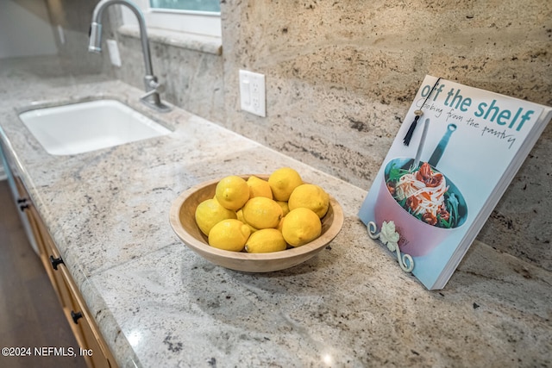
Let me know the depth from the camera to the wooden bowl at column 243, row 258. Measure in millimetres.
630 millimetres.
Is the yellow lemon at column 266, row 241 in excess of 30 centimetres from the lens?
Yes.
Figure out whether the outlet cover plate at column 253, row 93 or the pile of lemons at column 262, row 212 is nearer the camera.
The pile of lemons.
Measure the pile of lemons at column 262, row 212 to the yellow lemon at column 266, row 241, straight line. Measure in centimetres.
5.5 centimetres.
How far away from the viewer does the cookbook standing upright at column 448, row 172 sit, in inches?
27.1 inches.
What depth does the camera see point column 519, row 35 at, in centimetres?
67.2 centimetres.
